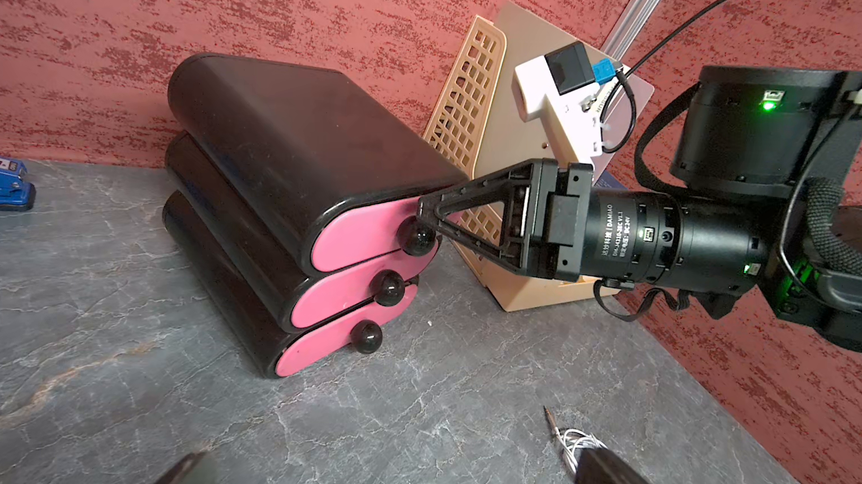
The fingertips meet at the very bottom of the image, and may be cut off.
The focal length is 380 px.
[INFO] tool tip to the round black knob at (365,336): 26.6 centimetres
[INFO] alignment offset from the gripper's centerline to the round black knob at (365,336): 3.0 centimetres to the left; 14.0 centimetres down
